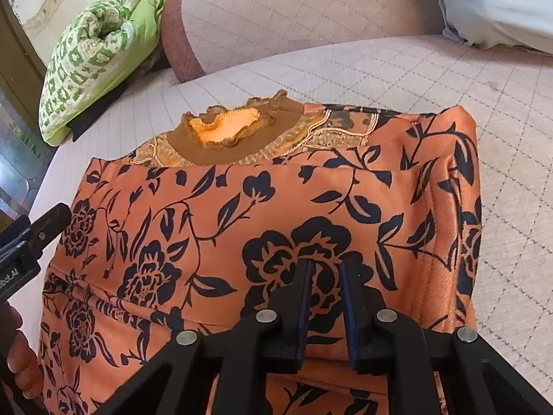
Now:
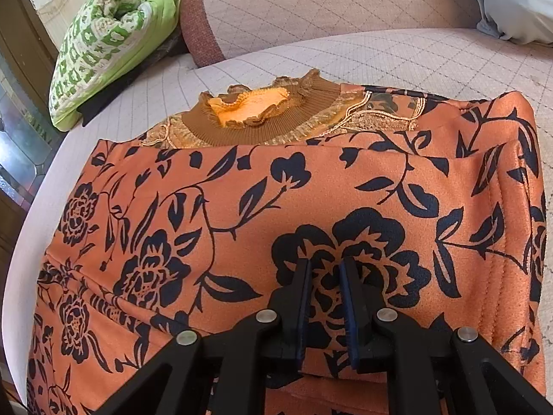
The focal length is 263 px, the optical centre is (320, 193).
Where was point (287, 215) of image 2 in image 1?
[255, 224]
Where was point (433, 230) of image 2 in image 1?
[375, 234]
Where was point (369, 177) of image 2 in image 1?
[322, 191]
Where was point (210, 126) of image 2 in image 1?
[192, 146]
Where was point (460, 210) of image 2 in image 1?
[400, 216]
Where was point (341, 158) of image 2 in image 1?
[299, 175]
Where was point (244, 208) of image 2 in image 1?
[222, 220]
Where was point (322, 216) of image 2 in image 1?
[283, 224]
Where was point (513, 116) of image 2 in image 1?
[451, 130]
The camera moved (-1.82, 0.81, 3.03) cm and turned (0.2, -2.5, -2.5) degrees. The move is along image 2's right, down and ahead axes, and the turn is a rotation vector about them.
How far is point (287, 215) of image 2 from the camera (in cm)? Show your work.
Same point in image 1: (255, 224)
Lens distortion: small
With the camera's turn undone = (255, 224) rotated by (-0.2, 2.5, 2.5) degrees = (266, 222)
Parallax in x = 266 - 287 = -21 px
Pixels from centre = 266 - 320 = -54 px
Depth = (focal length × move right - pixels from centre × move ahead) / parallax = (263 × (-1.82) - (-54) × 3.03) / (-21) = (-478.66 - (-163.62)) / (-21) = -315.04 / (-21) = 15.0 cm
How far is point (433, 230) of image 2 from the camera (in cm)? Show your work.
Same point in image 1: (375, 234)
Lens distortion: too large to triangulate
Depth by eye ≈ 12.0 cm
